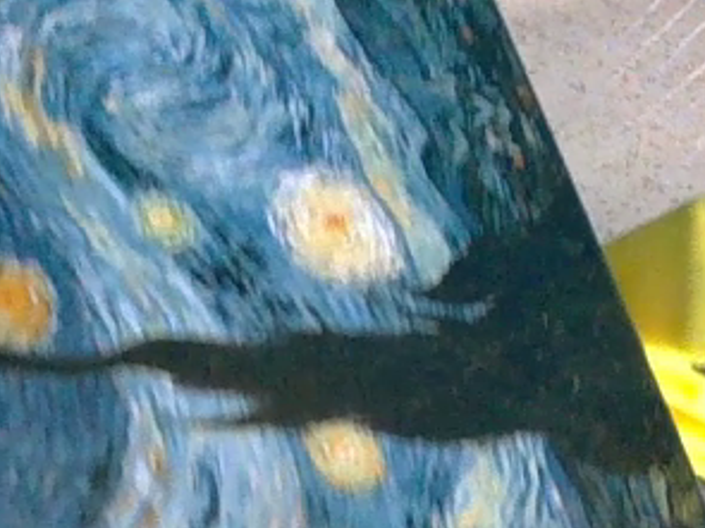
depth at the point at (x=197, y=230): 5 inches.
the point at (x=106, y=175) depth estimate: 5 inches.
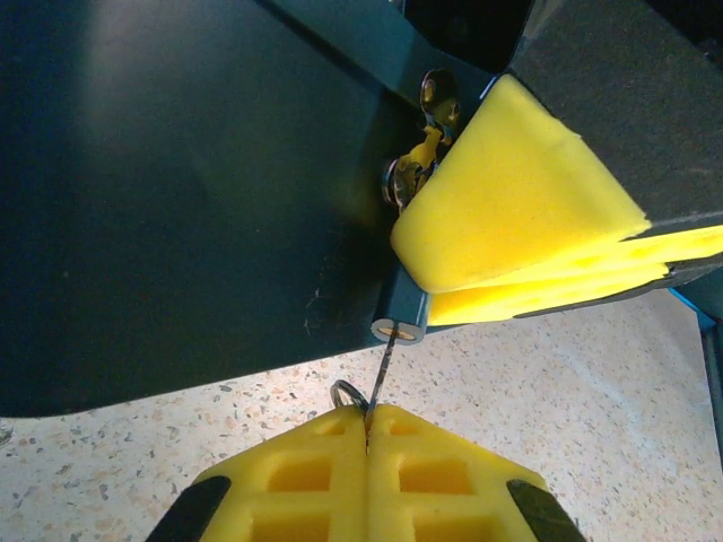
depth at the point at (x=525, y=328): 13 inches.
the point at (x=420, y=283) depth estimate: 3 inches.
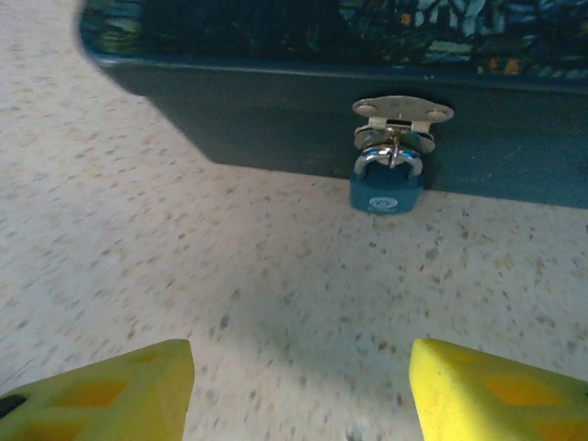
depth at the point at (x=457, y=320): 5 inches.
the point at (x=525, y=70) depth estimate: 3 inches.
